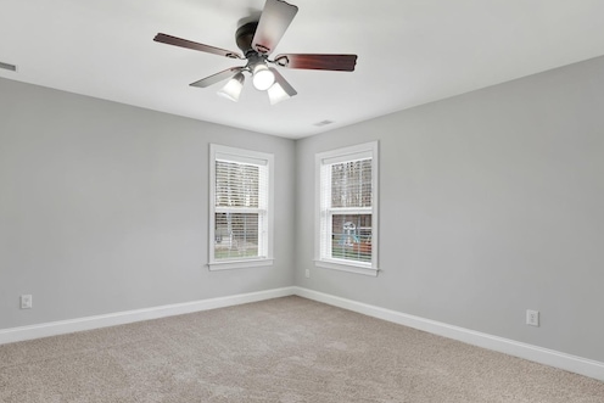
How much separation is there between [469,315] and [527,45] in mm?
2370

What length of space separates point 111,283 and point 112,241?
0.45 metres

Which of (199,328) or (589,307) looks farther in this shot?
(199,328)

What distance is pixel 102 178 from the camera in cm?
361

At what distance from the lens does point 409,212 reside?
4127 millimetres

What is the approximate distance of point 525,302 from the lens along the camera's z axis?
3.24 meters

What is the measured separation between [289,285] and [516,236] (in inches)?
122

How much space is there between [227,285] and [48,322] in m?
2.06

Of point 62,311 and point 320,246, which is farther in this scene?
point 320,246

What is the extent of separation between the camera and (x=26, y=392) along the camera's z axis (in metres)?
2.15

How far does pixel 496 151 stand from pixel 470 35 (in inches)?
50.6

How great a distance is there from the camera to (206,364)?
276 cm

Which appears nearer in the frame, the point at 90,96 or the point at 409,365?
the point at 409,365

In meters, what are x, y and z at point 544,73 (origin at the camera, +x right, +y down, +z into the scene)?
(2.00, -1.06, 3.22)

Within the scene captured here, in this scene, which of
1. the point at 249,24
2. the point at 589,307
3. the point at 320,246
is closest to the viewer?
the point at 249,24

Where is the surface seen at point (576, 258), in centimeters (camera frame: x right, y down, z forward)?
(214, 46, 300)

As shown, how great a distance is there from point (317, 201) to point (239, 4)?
10.9ft

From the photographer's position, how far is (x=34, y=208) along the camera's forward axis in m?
3.17

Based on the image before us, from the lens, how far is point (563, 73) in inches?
123

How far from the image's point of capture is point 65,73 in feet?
9.79

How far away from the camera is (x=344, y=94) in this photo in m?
3.64

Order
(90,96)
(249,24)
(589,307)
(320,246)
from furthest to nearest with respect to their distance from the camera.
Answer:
(320,246)
(90,96)
(589,307)
(249,24)

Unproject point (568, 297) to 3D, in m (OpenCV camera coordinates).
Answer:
(2.11, 0.78, 3.02)
